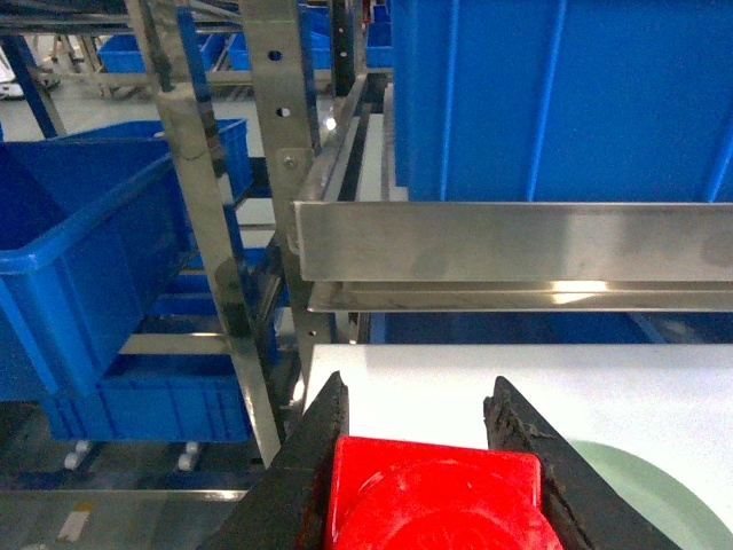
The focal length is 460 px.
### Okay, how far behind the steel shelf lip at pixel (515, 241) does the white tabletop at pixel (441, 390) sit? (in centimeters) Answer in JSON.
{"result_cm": 7.0}

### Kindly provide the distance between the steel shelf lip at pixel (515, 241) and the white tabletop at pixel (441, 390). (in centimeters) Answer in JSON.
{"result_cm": 15.5}

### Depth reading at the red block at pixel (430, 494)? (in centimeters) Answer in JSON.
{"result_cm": 6.5}

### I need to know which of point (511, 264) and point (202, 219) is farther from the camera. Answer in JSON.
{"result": "point (202, 219)"}

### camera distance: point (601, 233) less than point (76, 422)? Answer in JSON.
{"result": true}

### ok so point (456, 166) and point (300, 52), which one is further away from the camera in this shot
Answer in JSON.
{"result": "point (300, 52)"}

